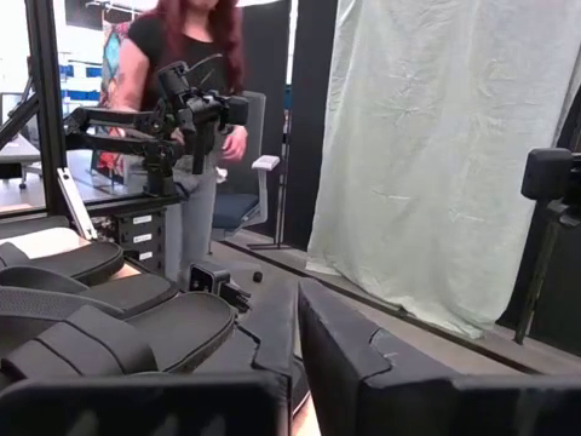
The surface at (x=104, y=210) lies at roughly seven hundred ninety-five millimetres from the camera.
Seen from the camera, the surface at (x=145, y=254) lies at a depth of nine hundred nineteen millimetres.
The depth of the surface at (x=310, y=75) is two thousand six hundred twenty-six millimetres.
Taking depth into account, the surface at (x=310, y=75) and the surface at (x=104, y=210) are two thousand one hundred sixteen millimetres apart.
